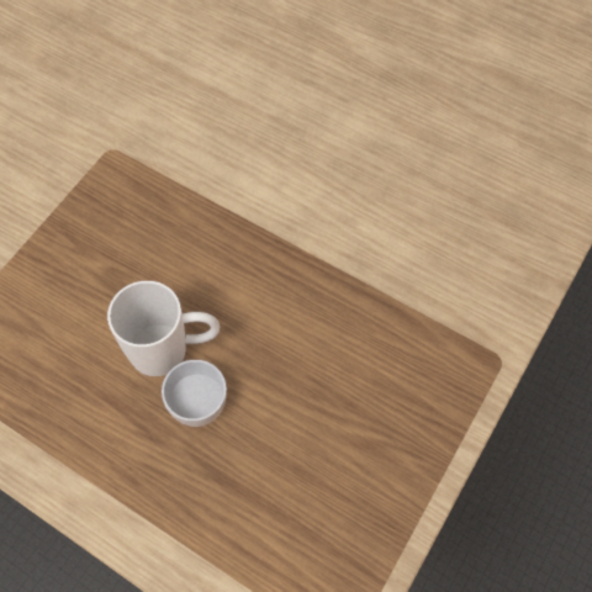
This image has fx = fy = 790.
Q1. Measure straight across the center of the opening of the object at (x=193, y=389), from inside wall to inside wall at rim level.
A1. 2.6 in.

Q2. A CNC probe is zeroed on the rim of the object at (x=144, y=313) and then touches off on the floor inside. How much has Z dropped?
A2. 3.8 in.

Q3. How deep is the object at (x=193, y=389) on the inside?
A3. 1.2 in.

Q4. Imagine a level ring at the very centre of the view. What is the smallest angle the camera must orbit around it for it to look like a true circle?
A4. 26 deg.

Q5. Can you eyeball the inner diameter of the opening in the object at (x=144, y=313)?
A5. 2.8 in.

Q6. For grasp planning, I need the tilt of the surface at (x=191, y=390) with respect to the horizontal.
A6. 0 deg.

